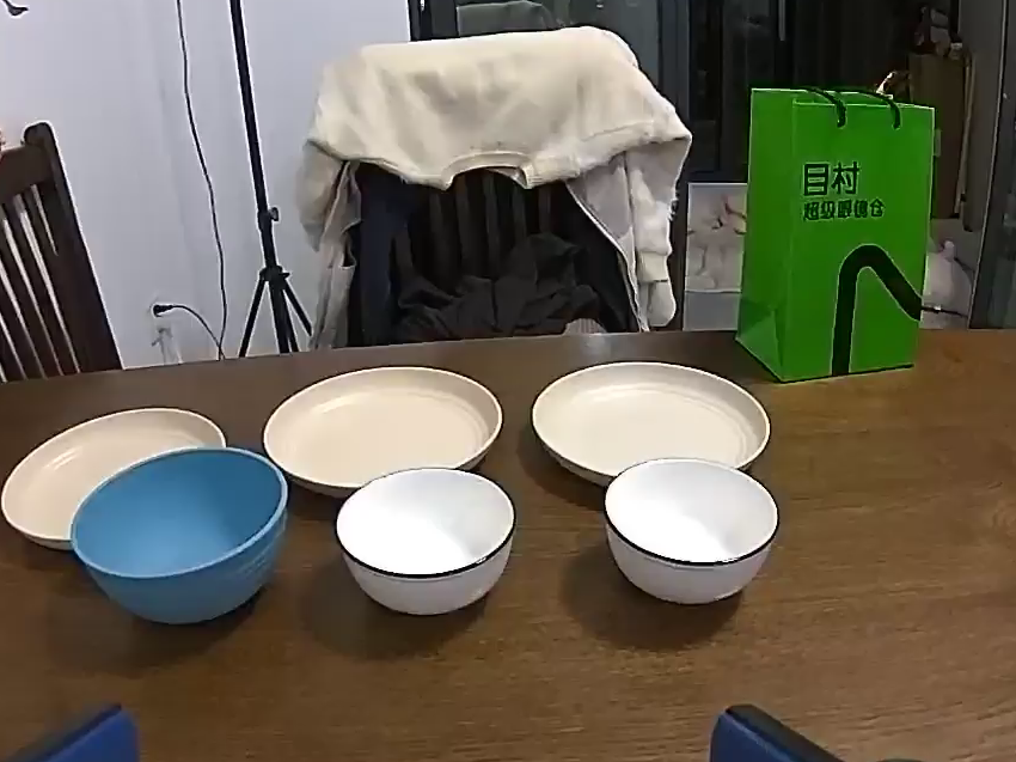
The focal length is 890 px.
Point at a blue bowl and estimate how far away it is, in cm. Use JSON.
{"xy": [177, 537], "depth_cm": 64.4}
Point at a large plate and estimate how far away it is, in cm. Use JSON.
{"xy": [609, 419], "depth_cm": 76.7}
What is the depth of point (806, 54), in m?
3.401
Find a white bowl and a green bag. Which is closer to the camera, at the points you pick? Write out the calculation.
White bowl: pixel (423, 537), depth ≈ 62.0 cm
Green bag: pixel (842, 165), depth ≈ 71.6 cm
Depths: 62.0 < 71.6
Answer: white bowl
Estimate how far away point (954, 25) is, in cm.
320.7
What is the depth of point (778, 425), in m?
0.760
